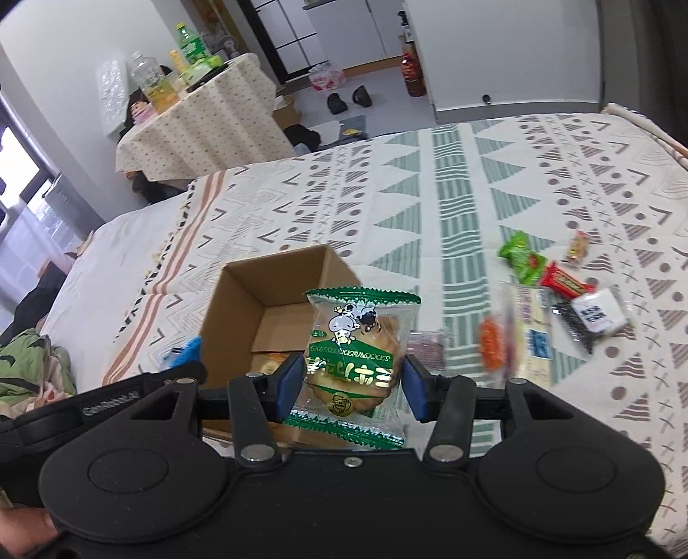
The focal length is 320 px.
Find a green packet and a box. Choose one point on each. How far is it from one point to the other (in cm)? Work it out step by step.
Green packet: pixel (359, 336), depth ~ 13.3 cm
Box: pixel (259, 311), depth ~ 42.5 cm
Gap in the image plane ~ 13.2 cm
Depth gap = 42.5 - 13.3 = 29.2 cm
Distance = sqrt(gap in the image plane**2 + depth gap**2) = sqrt(13.2**2 + 29.2**2) = 32.0 cm
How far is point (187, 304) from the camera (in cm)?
53.4
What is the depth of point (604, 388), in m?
0.227
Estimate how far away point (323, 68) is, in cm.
219.4
